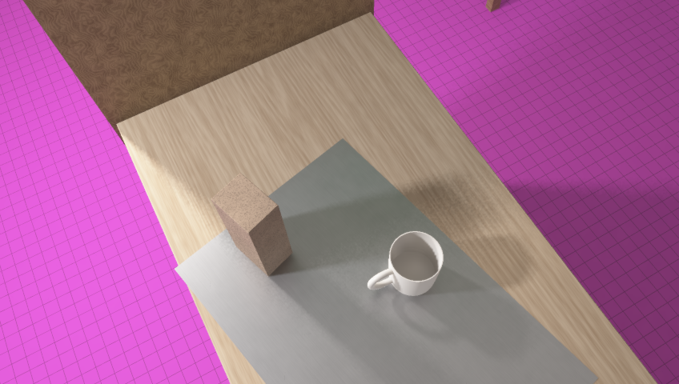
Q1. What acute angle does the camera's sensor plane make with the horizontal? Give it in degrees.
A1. 27 deg

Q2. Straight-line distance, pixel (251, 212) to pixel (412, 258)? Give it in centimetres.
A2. 28 cm

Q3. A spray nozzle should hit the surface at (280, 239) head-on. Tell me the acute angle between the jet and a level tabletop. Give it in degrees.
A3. 0 deg

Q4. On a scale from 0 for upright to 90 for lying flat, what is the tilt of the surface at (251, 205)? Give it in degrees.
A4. 90 deg

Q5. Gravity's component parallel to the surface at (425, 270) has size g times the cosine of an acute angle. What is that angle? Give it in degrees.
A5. 90 deg

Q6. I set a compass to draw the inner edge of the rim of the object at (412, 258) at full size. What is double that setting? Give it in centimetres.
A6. 8 cm

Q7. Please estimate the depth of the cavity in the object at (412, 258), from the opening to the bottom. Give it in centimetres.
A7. 7 cm

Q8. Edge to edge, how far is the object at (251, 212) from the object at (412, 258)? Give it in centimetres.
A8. 14 cm

